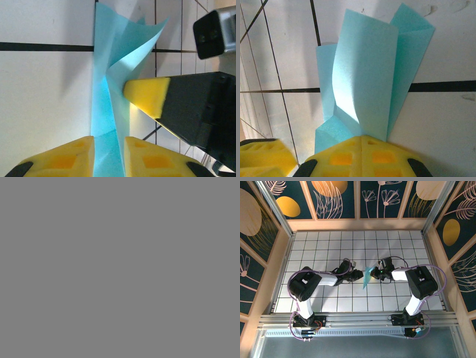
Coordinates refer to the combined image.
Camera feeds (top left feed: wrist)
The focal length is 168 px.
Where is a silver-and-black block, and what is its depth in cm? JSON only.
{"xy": [219, 31], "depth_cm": 14.9}
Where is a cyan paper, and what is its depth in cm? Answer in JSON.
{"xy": [111, 66], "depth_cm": 13.6}
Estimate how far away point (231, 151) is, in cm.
11.4
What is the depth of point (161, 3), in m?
0.21
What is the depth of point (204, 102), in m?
0.13
